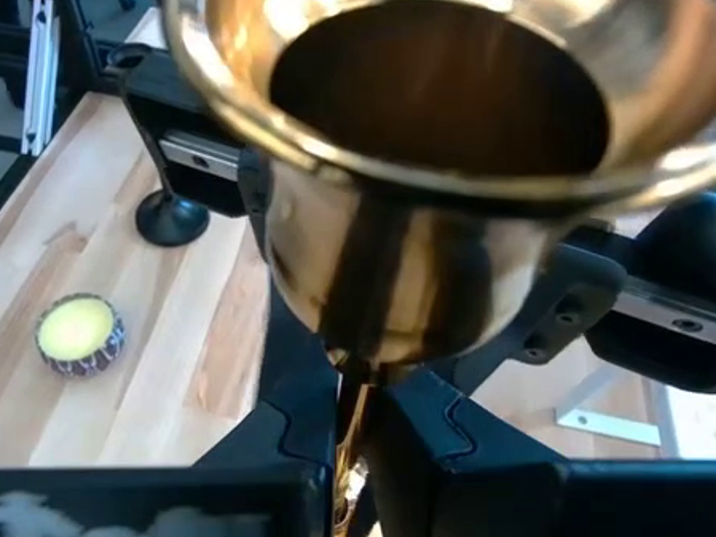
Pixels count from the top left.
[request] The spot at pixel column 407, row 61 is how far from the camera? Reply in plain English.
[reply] About 3.5 inches from the camera.
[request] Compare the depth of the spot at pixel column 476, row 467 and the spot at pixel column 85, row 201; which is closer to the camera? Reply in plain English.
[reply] the spot at pixel column 476, row 467
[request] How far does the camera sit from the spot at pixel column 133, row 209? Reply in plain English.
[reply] 18.6 inches, roughly.
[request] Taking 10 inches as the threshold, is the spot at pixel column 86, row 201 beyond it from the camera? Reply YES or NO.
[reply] YES.
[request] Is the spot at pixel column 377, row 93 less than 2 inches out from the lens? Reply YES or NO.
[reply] NO.
